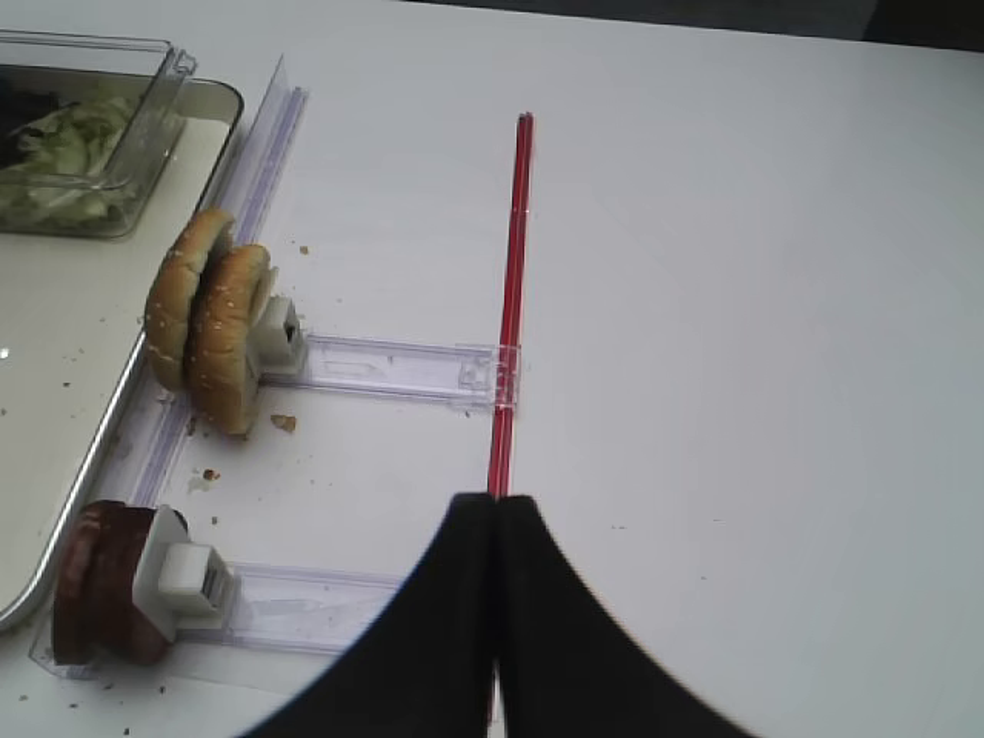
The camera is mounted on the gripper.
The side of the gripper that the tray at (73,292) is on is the left.
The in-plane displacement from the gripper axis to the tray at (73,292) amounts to 9.1 in to the left and 2.3 in down.
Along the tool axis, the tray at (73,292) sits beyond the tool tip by 11.7 in.
